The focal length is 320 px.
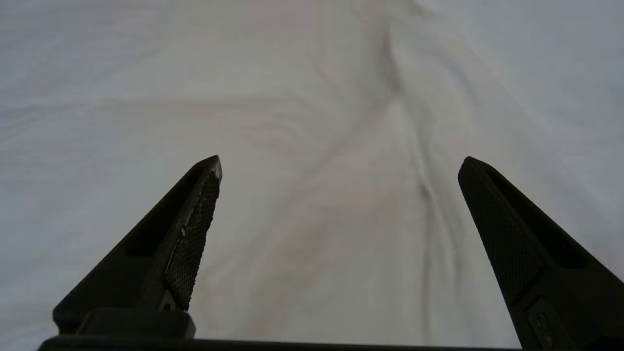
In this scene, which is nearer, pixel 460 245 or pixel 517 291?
pixel 517 291

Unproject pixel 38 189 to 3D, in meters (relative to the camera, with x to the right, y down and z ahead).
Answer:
(-0.338, 0.014, 0.392)

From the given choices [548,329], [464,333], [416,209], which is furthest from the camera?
[416,209]

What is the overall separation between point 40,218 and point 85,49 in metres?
0.303

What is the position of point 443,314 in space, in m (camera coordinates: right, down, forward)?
(0.101, 0.103, 0.239)

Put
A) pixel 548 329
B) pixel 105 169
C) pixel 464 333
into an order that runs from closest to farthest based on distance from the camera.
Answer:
pixel 548 329
pixel 464 333
pixel 105 169

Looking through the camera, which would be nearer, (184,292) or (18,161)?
(184,292)

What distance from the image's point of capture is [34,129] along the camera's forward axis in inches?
17.43

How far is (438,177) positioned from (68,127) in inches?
18.98

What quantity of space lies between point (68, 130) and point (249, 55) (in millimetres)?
272

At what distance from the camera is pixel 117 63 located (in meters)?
0.497

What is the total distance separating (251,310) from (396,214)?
0.472ft

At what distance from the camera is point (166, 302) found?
75mm

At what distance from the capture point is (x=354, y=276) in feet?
0.862

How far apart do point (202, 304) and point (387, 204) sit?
0.567 feet

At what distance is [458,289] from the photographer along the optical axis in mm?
241

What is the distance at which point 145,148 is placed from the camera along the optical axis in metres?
0.409

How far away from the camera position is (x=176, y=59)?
0.490 meters

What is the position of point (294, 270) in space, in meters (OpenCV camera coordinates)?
(-0.013, 0.076, 0.262)

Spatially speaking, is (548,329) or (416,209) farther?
(416,209)

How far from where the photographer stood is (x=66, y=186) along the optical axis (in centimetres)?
39.1

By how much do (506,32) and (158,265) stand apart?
37.6 centimetres

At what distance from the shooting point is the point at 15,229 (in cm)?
37.0
